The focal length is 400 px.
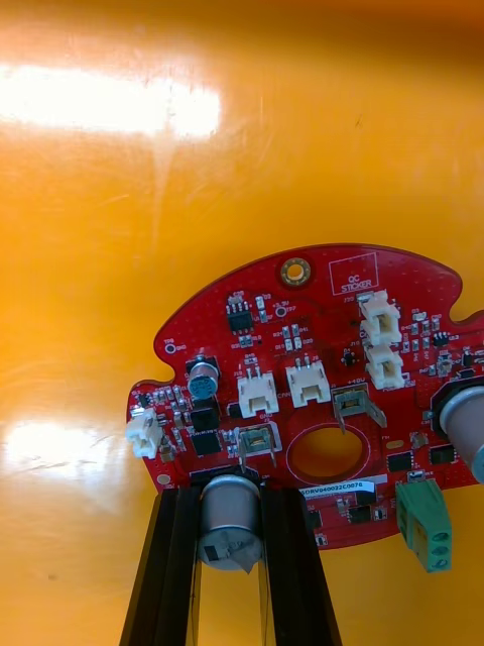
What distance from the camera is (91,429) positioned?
4.75 inches

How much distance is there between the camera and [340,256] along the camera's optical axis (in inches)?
3.51

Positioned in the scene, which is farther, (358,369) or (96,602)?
(96,602)

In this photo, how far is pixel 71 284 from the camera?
10.7 cm

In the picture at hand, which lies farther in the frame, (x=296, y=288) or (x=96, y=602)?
(x=96, y=602)

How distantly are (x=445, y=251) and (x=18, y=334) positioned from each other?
0.119m

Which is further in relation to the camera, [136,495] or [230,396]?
[136,495]

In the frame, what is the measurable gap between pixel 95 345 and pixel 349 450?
7.8 cm

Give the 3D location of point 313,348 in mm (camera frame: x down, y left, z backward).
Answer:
(9, -20, -97)

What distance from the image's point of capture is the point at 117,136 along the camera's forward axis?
0.317 ft

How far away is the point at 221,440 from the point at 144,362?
0.031 meters

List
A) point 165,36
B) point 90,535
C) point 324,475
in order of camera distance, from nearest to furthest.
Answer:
point 165,36
point 324,475
point 90,535

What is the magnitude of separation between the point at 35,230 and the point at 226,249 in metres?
0.050

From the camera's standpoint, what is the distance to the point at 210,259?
0.345 ft

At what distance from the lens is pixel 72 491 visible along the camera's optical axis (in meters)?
0.127

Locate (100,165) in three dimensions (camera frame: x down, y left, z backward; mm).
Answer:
(-37, 33, -98)

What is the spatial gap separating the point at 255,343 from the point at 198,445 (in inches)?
1.30

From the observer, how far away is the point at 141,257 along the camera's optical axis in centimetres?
10.5

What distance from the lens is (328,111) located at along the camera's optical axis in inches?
3.73

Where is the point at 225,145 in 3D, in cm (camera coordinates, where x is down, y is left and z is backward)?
(-4.1, 0.2, -9.7)

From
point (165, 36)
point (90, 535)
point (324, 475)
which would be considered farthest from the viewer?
point (90, 535)

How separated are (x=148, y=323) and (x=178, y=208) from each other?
32 millimetres

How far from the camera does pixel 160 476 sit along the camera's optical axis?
0.359ft
